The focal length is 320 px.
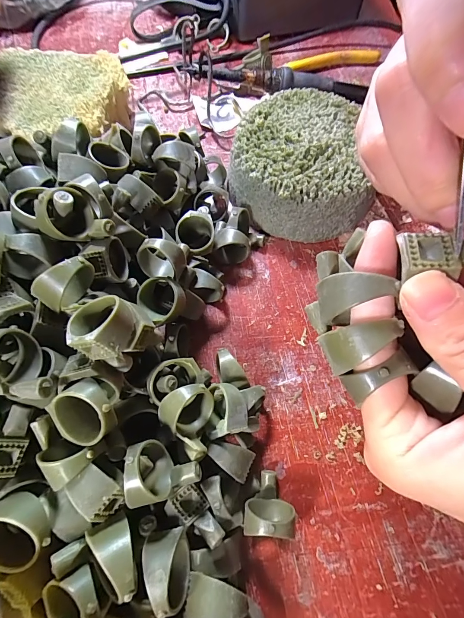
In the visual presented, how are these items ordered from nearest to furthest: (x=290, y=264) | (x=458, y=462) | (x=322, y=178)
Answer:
(x=458, y=462) → (x=322, y=178) → (x=290, y=264)

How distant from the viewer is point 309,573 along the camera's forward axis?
160 mm

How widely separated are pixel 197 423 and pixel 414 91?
0.155 meters

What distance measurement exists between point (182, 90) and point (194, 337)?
244mm

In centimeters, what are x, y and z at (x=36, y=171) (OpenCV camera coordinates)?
(-10.7, -7.6, 17.6)

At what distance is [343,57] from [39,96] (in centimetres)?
27.1

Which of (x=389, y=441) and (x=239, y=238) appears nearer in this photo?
(x=389, y=441)

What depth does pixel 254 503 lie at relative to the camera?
0.549ft

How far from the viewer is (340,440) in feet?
0.601

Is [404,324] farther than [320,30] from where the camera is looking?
No

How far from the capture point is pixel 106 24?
0.338m

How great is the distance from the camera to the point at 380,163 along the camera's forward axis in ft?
0.350

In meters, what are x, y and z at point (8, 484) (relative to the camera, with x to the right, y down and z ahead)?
(-0.092, 0.073, 0.132)

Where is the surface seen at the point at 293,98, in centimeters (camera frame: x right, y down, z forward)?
(4.4, -15.2, 23.2)

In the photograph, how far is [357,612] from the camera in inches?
6.06

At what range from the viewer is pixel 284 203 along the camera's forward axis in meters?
0.209

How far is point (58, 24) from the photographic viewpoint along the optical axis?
0.336 metres

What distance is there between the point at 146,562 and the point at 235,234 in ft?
0.571

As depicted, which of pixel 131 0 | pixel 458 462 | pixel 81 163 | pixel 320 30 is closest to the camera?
pixel 458 462

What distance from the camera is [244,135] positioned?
21.7 centimetres

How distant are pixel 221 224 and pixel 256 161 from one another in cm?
4.7

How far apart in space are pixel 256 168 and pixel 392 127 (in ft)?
0.409

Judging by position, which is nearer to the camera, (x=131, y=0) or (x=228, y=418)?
(x=228, y=418)
